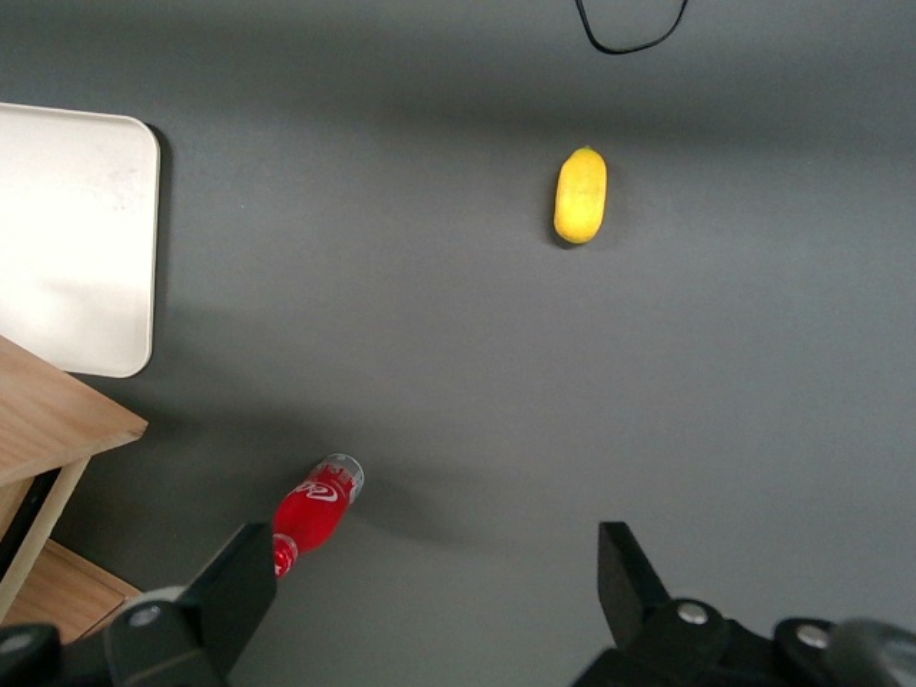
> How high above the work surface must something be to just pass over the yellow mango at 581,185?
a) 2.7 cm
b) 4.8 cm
b
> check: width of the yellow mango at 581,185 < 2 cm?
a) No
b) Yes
a
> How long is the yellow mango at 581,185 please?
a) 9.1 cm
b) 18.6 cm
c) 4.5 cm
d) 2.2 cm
a
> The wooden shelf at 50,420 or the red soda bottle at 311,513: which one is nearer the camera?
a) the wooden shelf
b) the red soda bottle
a
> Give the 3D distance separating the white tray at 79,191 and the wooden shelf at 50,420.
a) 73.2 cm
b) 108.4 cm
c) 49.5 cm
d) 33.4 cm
d
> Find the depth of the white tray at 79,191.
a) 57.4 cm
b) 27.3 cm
a
